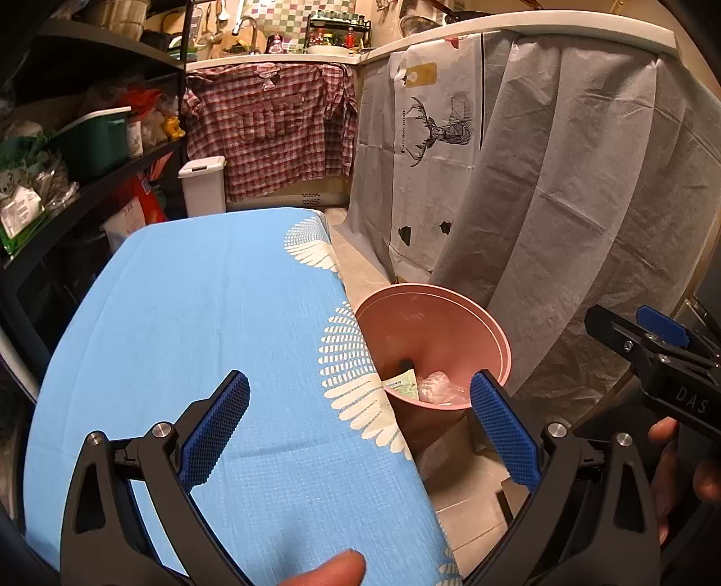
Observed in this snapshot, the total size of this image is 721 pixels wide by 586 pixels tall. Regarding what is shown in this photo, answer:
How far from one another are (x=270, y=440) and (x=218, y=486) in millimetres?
67

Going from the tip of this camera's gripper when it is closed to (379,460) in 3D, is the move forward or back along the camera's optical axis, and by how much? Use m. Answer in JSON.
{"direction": "forward", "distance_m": 0.080}

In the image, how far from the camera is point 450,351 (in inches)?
19.99

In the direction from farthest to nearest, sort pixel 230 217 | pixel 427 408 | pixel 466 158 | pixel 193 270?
pixel 230 217, pixel 466 158, pixel 193 270, pixel 427 408

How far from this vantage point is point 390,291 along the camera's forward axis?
471 mm

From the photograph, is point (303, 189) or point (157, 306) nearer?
point (157, 306)

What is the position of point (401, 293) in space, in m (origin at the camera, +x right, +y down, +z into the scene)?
(0.070, 0.000, 0.483)

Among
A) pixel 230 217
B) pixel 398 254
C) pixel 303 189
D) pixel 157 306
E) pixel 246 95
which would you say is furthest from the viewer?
pixel 303 189

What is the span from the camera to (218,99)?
883 mm

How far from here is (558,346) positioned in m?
0.326

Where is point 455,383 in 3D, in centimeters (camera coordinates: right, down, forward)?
(18.0, 17.1, 48.8)

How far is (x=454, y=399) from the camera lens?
415 mm

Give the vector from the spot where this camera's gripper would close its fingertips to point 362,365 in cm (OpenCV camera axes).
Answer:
(0.1, 4.2, 15.9)

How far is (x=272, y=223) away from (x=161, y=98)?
1016mm

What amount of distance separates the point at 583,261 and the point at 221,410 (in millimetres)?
428

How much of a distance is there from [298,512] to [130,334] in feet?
0.996

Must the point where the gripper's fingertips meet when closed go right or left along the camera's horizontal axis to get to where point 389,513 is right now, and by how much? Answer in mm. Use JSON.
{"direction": "right", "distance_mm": 23}

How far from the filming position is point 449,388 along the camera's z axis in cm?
44.1

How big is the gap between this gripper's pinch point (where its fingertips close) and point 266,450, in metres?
0.152

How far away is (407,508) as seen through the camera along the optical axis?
17.5 cm

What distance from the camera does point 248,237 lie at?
499 mm

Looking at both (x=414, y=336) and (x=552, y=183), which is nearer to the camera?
(x=552, y=183)

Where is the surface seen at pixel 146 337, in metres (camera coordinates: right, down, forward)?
(-0.277, 0.057, 0.276)

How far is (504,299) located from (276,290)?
15.81 inches

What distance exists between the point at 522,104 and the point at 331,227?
3.451 feet

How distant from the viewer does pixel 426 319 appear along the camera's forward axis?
20.12 inches
